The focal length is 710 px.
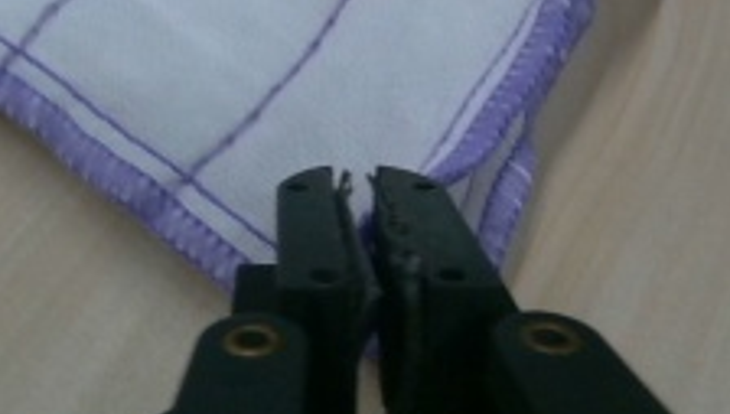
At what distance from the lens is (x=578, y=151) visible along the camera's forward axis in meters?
0.145

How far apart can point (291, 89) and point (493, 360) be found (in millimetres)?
78

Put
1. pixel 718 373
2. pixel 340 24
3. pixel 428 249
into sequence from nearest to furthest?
pixel 428 249, pixel 718 373, pixel 340 24

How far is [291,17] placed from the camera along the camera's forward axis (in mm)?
147

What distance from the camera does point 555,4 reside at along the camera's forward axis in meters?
0.154

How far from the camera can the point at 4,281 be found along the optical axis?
12.6 centimetres

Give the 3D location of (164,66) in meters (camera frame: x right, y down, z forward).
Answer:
(-0.041, -0.029, 0.140)

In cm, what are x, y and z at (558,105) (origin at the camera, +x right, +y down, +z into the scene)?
(4.0, -2.1, 15.0)

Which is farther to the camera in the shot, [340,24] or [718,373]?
[340,24]

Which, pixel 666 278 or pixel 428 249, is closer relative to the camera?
pixel 428 249

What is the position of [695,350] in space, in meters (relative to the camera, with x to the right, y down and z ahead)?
(0.056, 0.024, 0.126)

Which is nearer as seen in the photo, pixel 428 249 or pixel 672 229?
pixel 428 249

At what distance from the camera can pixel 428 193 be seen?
9.8 cm

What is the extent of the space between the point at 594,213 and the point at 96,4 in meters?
0.110

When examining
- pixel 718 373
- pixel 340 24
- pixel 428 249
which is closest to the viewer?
pixel 428 249

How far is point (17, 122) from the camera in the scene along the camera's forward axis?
14.2 centimetres

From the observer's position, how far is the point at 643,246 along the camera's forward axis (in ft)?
0.443

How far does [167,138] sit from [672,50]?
4.31 inches

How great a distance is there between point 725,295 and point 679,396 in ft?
0.070

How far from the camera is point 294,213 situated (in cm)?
9.3

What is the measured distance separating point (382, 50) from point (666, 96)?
0.198 ft

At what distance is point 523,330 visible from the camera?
74 millimetres

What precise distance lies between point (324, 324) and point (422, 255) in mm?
14
